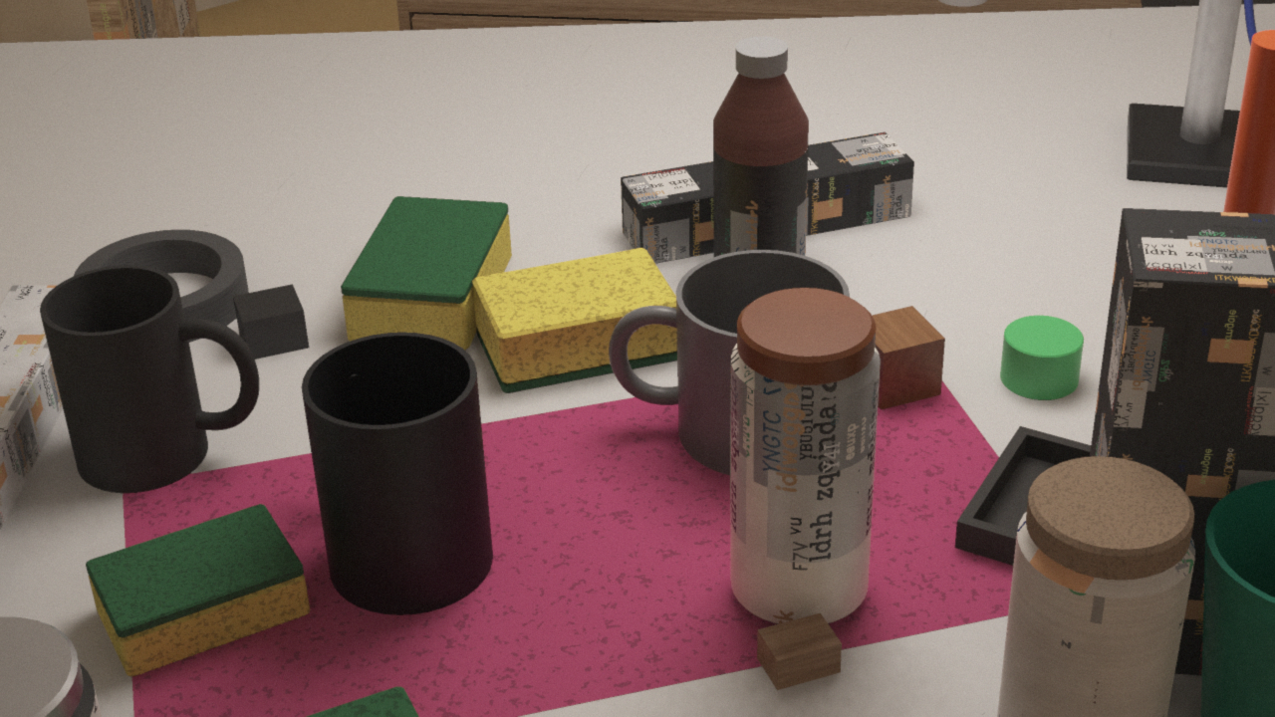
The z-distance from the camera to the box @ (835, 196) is 117.4 cm.
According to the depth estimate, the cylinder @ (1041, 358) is 100.6 cm from the camera.
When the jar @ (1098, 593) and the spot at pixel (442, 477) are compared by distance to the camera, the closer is the jar @ (1098, 593).
